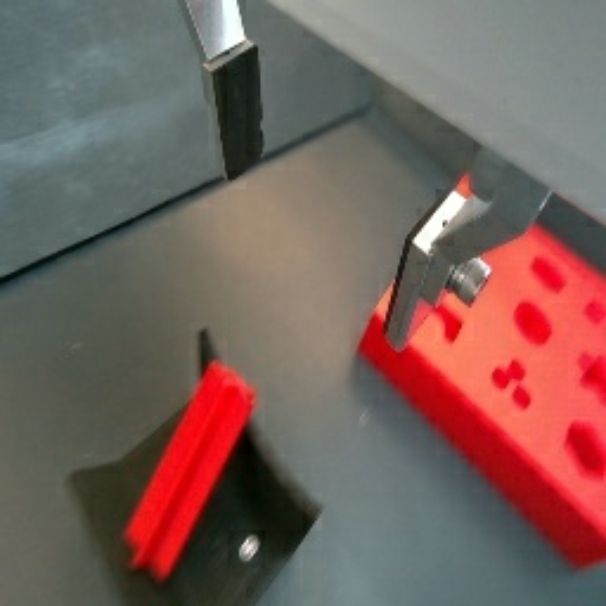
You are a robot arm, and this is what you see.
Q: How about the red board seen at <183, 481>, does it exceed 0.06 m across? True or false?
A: False.
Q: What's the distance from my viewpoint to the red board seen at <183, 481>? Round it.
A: About 9 in from the camera.
